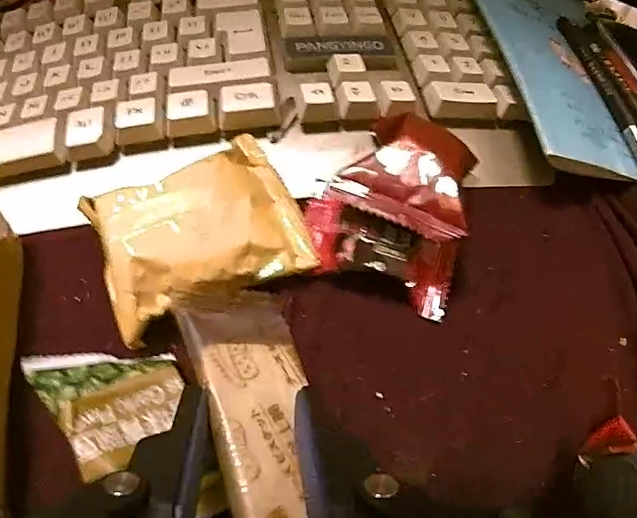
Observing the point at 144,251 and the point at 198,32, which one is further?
the point at 198,32

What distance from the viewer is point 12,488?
0.112 metres

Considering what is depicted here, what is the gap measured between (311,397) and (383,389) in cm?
4.3

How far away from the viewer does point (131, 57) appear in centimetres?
18.6

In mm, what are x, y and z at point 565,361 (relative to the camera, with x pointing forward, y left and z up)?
(154, -99, -37)

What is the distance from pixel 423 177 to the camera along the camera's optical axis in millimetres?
143

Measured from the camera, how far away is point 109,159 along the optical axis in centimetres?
18.2

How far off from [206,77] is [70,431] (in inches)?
6.04

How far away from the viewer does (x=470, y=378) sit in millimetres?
148

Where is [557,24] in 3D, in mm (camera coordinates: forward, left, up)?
(228, -158, 150)

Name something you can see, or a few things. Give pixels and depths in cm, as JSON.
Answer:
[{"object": "long tan snack bar", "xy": [260, 465], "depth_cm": 10.7}, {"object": "gold snack packet", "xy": [195, 225], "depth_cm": 14.4}, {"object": "blue notebook", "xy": [543, 57], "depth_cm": 20.0}, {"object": "white keyboard", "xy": [144, 57], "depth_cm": 18.8}, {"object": "green packet", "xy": [115, 406], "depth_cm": 10.8}, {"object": "maroon cloth", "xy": [506, 335], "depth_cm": 15.8}]

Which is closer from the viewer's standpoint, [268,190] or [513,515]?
[513,515]

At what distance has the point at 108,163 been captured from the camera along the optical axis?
0.595 ft

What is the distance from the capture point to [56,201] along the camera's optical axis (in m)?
0.173

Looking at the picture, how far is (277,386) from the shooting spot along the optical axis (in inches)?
4.80

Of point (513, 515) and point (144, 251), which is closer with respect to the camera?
point (513, 515)

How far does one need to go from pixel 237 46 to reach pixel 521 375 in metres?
0.186

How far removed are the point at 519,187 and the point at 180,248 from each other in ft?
0.514
